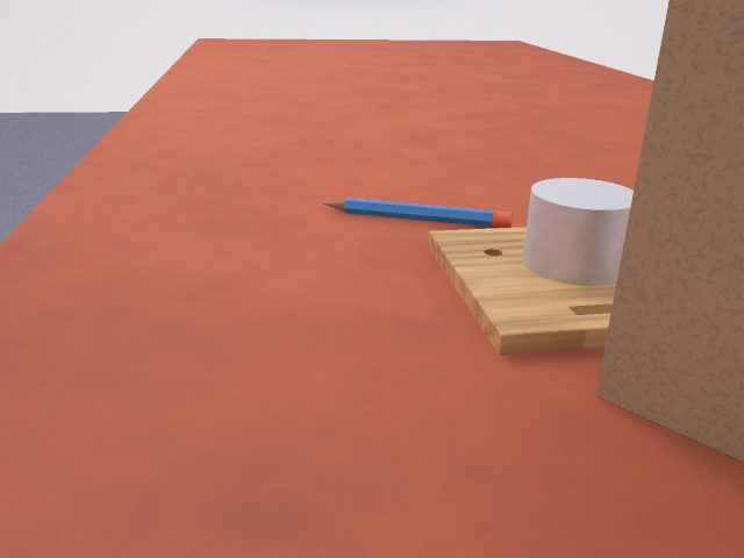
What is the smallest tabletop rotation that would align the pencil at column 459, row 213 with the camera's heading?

Around 78 degrees.

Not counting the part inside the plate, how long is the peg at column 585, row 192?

Around 4.0 centimeters.

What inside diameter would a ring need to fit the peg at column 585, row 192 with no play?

Around 5.5 centimeters.

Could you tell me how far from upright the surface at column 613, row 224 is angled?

Around 0 degrees.

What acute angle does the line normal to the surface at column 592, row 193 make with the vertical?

Around 0 degrees.

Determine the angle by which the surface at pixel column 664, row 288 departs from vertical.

Around 0 degrees.

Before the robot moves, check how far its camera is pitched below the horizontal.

Around 25 degrees.

